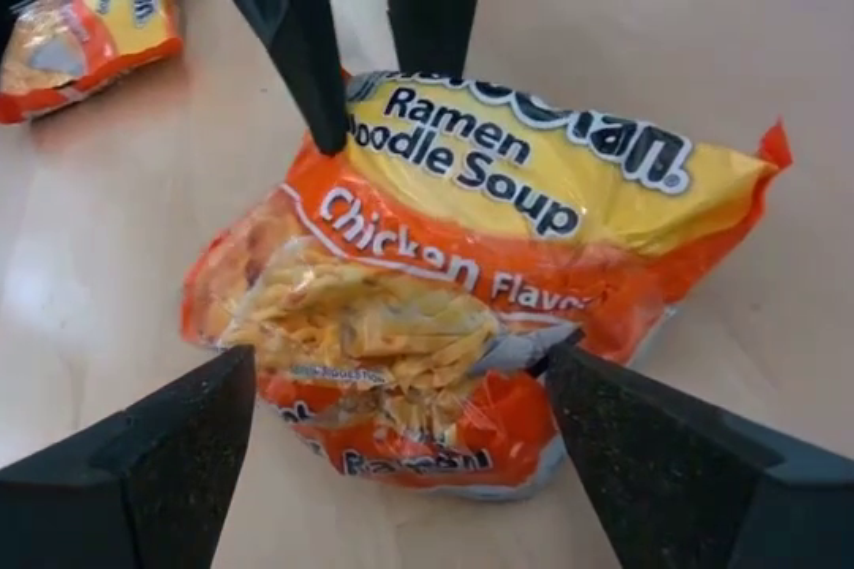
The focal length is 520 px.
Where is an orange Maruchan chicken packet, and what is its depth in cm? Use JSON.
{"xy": [510, 218], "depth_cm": 10.8}
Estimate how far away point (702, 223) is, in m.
0.105
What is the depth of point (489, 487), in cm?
11.2
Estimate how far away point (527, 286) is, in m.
0.105
